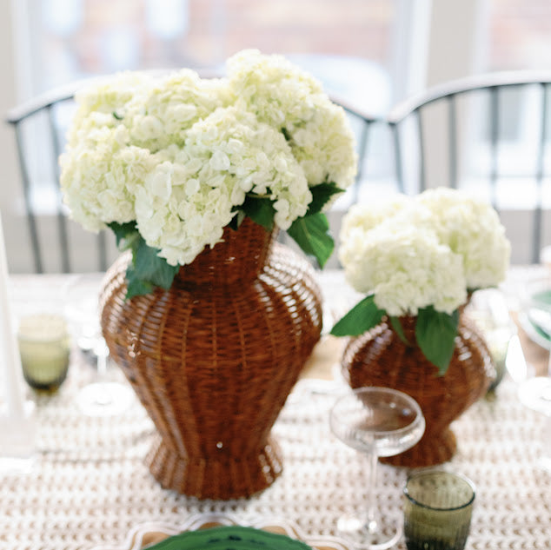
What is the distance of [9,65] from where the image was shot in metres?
2.21

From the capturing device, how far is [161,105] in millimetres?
793

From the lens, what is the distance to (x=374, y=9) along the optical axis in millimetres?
2430

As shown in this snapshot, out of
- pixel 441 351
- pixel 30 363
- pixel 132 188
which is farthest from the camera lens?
pixel 30 363

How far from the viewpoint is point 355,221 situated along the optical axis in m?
1.01

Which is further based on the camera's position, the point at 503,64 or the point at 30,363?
the point at 503,64

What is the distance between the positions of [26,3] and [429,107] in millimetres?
1227

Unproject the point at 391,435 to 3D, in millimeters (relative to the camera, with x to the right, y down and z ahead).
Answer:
(128, 178, 869)

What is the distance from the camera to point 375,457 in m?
0.89

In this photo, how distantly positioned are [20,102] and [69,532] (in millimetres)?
1627

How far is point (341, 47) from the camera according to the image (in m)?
2.48

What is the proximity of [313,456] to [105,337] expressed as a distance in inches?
12.7

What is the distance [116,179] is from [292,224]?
0.73ft

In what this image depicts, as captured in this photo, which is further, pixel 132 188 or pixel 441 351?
pixel 441 351

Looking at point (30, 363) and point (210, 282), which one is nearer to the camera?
point (210, 282)

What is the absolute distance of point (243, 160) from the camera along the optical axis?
76 cm

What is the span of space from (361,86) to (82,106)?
1.81 m

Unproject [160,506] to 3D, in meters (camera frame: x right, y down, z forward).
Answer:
(-0.14, 0.28, 0.96)

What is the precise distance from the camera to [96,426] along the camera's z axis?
42.9 inches

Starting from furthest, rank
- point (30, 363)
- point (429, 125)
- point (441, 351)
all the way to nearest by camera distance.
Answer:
point (429, 125)
point (30, 363)
point (441, 351)

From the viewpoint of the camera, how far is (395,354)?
979 millimetres

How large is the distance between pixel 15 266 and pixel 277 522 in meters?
1.73

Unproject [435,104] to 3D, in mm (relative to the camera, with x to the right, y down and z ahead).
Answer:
(479, -508, 2344)
